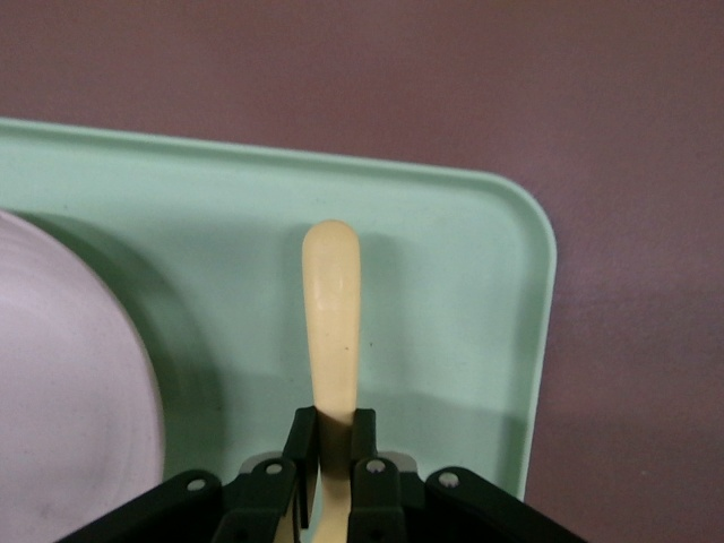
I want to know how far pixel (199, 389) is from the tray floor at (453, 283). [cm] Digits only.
12.1
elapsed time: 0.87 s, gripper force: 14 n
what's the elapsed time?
the elapsed time is 0.87 s.
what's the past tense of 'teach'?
taught
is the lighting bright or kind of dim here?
it's fairly dim, with soft shadows on the tray.
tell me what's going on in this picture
a black gripper is holding a cream-coloured handle over a light green tray, with part of a pale pinkish round dish on the left and a brownish surface around it.
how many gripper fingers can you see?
there are two gripper fingers in view.
